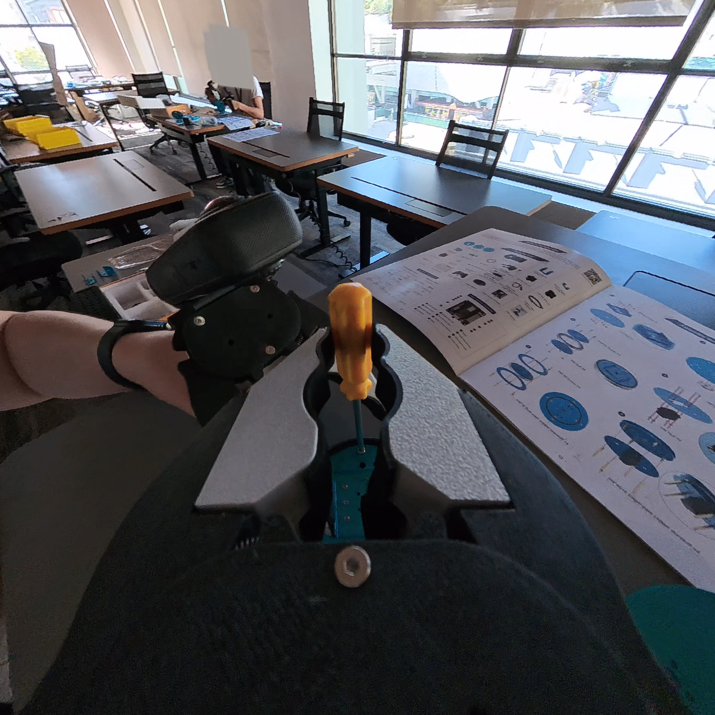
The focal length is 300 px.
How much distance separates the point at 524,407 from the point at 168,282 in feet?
0.942

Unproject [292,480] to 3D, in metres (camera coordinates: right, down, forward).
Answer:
(-0.015, 0.028, 0.068)

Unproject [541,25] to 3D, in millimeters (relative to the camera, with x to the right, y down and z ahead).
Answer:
(1410, -2544, 2302)

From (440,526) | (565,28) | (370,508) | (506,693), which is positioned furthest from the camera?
(565,28)

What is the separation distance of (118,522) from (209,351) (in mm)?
152

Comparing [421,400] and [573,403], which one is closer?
[421,400]

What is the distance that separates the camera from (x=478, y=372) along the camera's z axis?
11.80 inches

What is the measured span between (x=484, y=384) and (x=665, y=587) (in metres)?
0.166

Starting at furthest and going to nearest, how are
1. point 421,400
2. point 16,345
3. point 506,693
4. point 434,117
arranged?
point 434,117 > point 16,345 > point 421,400 > point 506,693

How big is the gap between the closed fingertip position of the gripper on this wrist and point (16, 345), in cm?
31.7

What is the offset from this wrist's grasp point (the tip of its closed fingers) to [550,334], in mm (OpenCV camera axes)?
(216, -12, 179)

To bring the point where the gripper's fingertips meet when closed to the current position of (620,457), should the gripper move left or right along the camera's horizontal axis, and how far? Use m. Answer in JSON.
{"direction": "right", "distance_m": 0.211}

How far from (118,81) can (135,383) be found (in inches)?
295.91

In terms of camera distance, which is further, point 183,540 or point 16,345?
point 16,345

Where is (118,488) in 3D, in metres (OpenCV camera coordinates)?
(-0.181, 0.100, 0.228)

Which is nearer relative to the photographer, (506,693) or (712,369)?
(506,693)

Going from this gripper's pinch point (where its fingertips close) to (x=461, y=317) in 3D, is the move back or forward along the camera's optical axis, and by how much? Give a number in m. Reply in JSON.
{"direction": "forward", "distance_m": 0.182}

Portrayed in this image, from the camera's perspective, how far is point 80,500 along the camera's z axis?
8.72 inches

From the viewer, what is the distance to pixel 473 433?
0.080 m

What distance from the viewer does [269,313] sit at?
0.194m

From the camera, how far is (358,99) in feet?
13.133

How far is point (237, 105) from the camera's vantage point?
11.578 feet

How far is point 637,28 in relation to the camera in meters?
2.118

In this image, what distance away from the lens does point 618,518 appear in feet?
0.689

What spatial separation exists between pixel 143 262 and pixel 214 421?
5.292ft

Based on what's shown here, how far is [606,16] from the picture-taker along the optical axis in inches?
80.65

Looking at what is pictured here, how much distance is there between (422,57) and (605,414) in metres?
4.345
